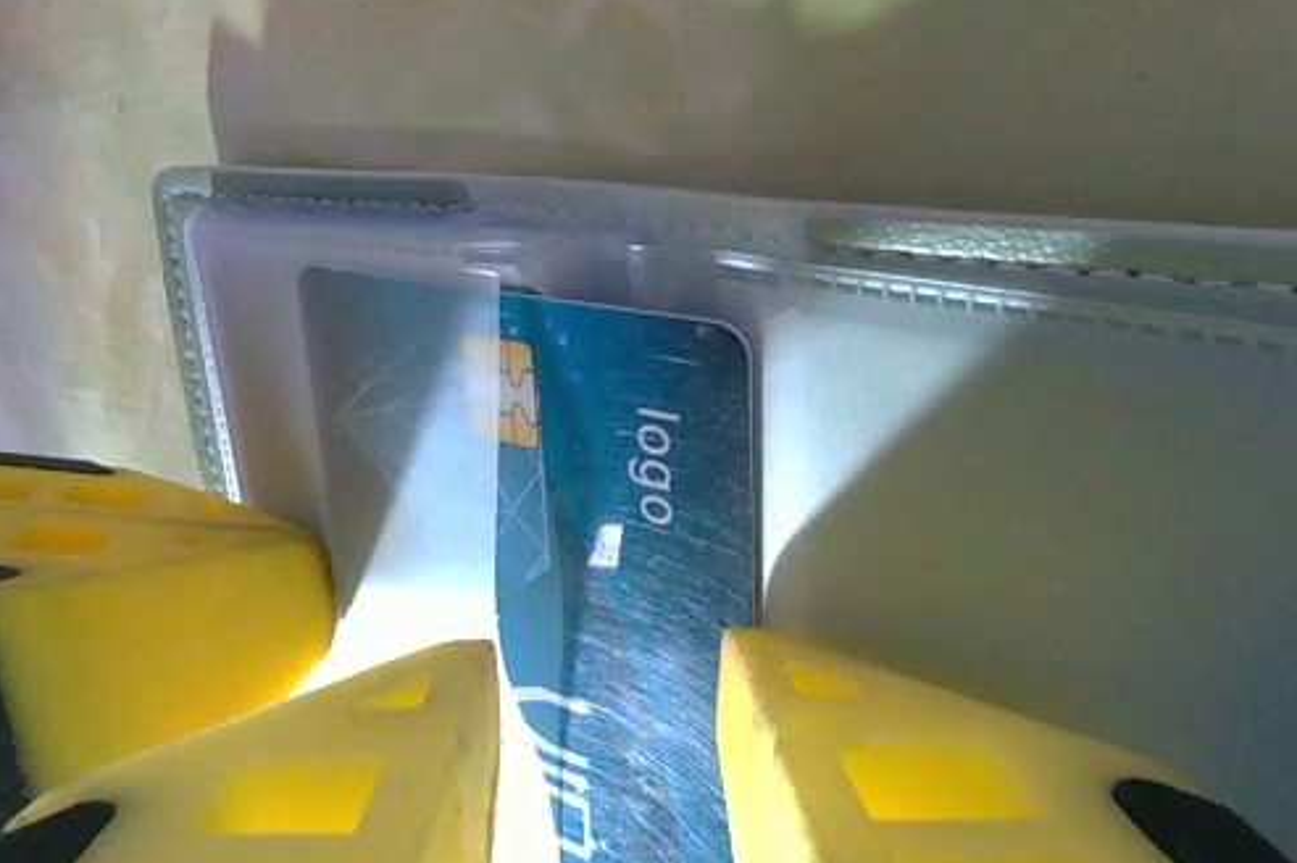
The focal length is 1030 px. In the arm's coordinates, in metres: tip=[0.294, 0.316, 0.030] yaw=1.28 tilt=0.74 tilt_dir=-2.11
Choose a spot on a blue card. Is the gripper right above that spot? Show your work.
Blue card: at (624, 493)
Where the gripper would land: (660, 647)
Gap right in the picture ≈ -0.003 m
Gap up in the picture ≈ 0.016 m
Picture right, in the arm's axes = (cos(yaw), sin(yaw)) = (cos(1.28), sin(1.28)) = (0.287, 0.958)
Picture up, in the arm's axes = (-sin(yaw), cos(yaw)) = (-0.958, 0.287)
Move = gap right · picture right + gap up · picture up = -0.003 · (0.287, 0.958) + 0.016 · (-0.958, 0.287) = (-0.016, 0.002) m
Target = tip + move = (0.294, 0.316) + (-0.016, 0.002) = (0.278, 0.318) m
Length of the move = √((-0.016)² + 0.002²) = 0.016 m
Lined up (within 0.02 m)? 0.016 < 0.02, so yes
